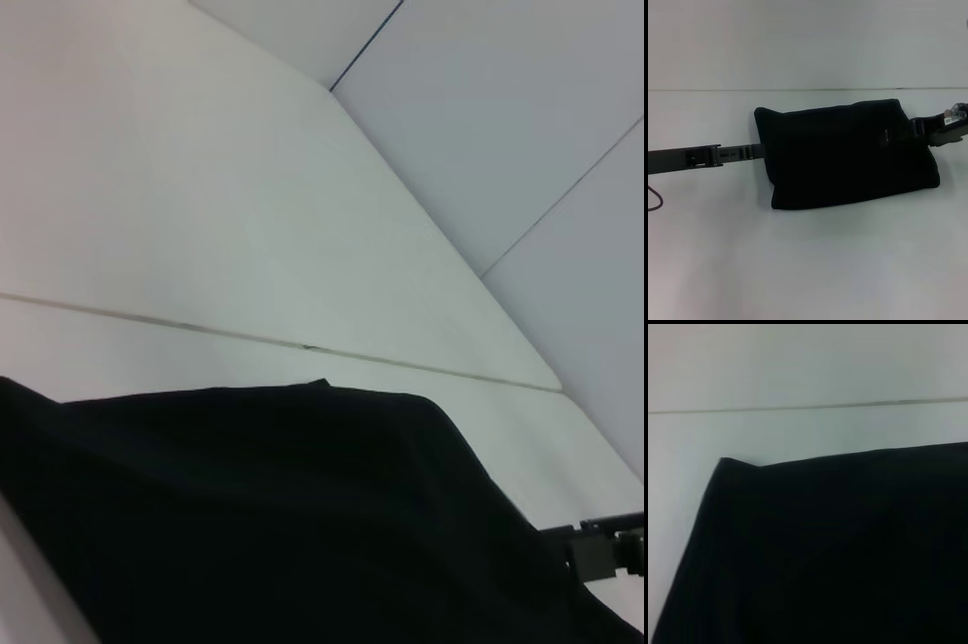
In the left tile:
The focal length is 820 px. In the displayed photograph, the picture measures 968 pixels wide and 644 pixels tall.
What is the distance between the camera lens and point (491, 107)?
1024 millimetres

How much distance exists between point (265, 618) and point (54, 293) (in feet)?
0.618

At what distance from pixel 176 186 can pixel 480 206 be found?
0.529 m

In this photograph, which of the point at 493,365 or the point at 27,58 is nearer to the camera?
the point at 27,58

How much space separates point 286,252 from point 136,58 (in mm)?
233

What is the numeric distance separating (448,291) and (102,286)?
506 mm

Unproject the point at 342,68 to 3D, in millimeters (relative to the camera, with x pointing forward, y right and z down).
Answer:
(1166, 30, -361)

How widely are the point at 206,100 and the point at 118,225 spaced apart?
31.9cm

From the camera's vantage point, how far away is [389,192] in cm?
100.5

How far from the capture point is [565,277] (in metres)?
0.945

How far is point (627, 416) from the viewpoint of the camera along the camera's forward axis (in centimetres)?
88.5

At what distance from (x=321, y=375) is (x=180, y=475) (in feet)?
0.635

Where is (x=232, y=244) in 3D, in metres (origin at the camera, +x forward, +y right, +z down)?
(0.587, -0.064, -0.055)

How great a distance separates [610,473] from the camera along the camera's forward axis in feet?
2.659

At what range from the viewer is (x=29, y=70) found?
0.565 m

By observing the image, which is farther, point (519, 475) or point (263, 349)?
point (519, 475)

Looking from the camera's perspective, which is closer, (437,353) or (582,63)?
(437,353)

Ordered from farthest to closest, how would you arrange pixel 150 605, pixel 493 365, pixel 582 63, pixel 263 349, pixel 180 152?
pixel 582 63 → pixel 493 365 → pixel 180 152 → pixel 263 349 → pixel 150 605

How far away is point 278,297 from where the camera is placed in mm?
576

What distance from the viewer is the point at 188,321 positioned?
1.547 ft

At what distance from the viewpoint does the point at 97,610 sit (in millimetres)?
291

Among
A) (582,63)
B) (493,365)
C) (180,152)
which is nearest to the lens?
(180,152)

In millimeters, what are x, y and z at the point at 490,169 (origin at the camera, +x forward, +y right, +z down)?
(1018, 210, -191)
